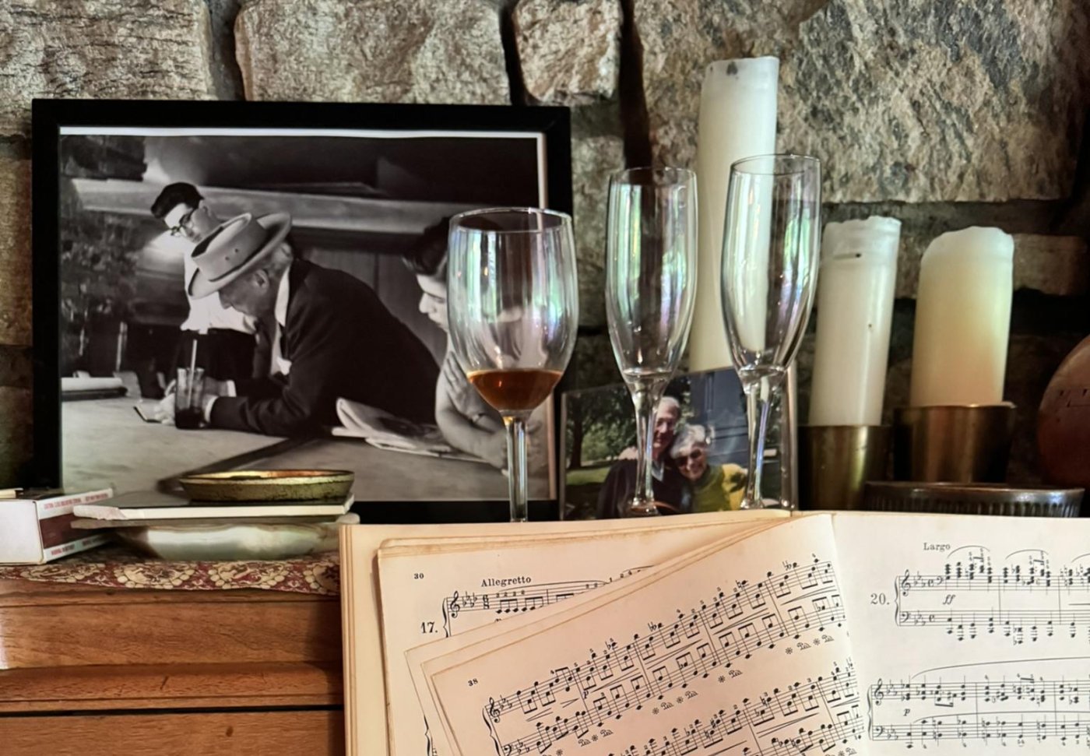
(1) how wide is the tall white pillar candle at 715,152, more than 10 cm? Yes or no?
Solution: no
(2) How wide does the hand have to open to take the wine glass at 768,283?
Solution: about 5.1 cm
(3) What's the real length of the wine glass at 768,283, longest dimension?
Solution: about 19.6 cm
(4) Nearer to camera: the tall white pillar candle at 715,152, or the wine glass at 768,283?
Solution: the wine glass
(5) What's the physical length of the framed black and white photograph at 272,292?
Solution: about 37.4 cm
